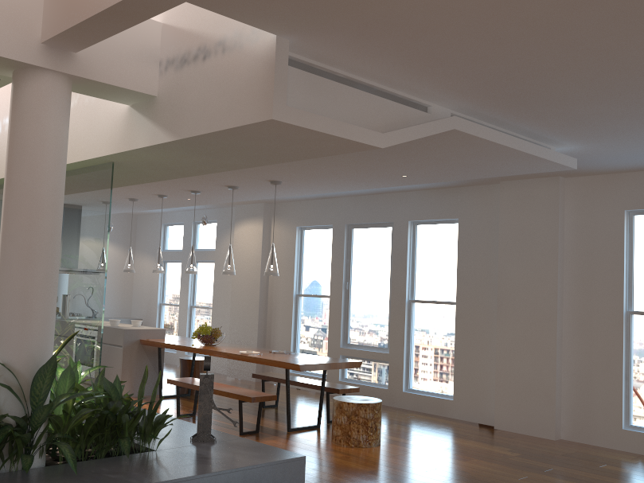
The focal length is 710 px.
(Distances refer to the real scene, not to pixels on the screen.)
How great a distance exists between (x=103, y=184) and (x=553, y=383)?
4.89m

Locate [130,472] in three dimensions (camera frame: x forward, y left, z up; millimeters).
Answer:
(3825, 1046, -1258)

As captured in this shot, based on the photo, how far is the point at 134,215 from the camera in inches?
533

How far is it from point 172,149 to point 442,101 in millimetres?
1826

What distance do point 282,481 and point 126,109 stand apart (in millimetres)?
2603

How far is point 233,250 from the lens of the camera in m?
11.2

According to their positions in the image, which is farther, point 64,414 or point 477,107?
point 477,107

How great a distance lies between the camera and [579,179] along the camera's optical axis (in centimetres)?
740

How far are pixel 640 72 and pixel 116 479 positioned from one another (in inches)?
143

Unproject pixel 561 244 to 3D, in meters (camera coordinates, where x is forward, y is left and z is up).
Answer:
(7.43, -2.49, -0.03)

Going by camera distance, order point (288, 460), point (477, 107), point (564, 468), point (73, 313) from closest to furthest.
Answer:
point (288, 460) < point (477, 107) < point (73, 313) < point (564, 468)

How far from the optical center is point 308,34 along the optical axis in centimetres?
360

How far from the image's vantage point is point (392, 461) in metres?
5.96

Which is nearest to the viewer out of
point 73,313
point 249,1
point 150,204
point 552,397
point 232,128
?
point 249,1

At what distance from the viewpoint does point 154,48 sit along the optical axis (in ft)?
14.4

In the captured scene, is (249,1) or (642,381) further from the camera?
(642,381)

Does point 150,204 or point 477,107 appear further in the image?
point 150,204

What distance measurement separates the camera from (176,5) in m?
3.28

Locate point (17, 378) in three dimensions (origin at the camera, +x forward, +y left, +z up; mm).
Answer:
(3791, 1656, -744)

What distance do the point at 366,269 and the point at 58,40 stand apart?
20.3 feet

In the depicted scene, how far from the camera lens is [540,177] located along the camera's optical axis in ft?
24.8

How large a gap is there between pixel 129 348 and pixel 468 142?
528 centimetres

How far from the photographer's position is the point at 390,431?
7262mm
